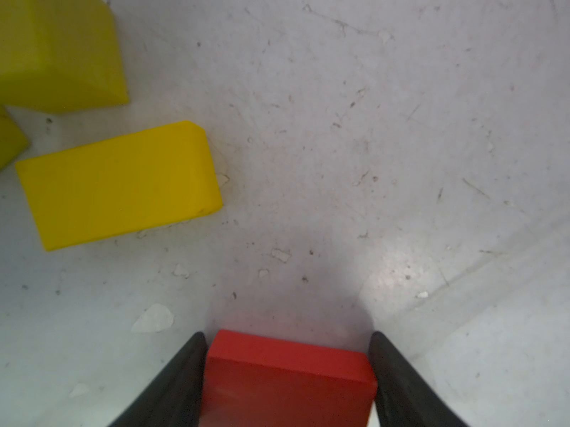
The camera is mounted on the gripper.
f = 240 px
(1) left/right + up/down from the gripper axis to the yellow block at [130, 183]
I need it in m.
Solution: Left by 0.048 m, up by 0.061 m
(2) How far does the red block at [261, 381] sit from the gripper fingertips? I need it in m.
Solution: ~0.015 m
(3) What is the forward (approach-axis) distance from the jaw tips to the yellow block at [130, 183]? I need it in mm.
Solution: ~10 mm
